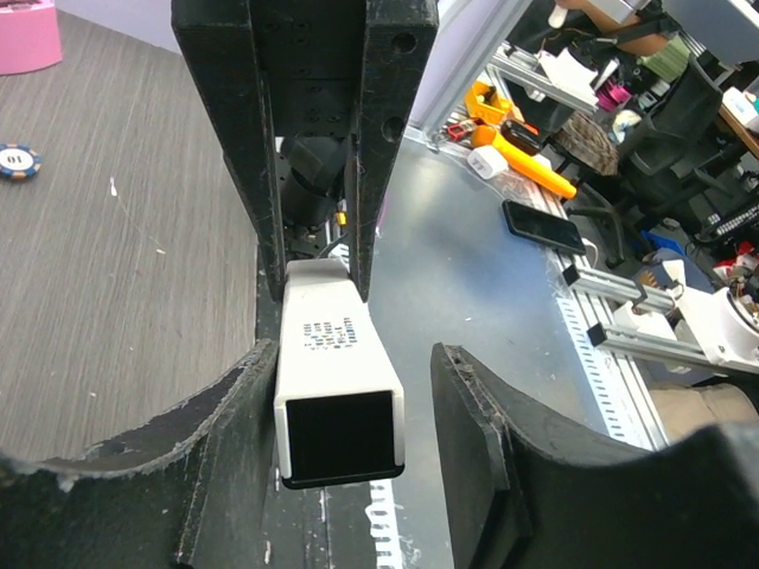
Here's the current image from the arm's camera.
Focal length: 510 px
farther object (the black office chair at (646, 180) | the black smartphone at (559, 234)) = black office chair
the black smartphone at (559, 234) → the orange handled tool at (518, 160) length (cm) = 16.5
